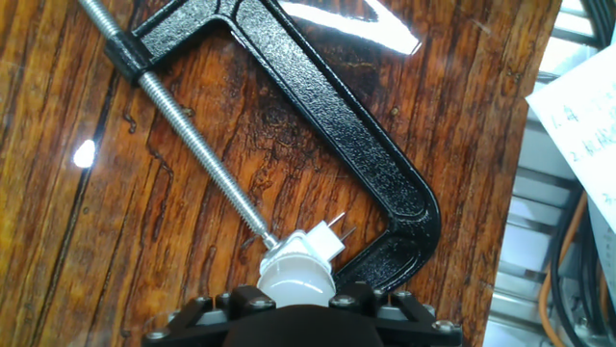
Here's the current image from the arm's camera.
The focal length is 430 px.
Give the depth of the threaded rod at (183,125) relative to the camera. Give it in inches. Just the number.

13.6

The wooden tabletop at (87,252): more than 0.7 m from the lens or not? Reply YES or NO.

NO

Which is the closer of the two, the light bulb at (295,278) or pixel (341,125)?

light bulb at (295,278)

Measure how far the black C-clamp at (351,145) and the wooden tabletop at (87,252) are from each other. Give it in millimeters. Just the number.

239

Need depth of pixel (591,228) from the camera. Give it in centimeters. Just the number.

34.6

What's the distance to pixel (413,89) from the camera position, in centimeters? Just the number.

36.3

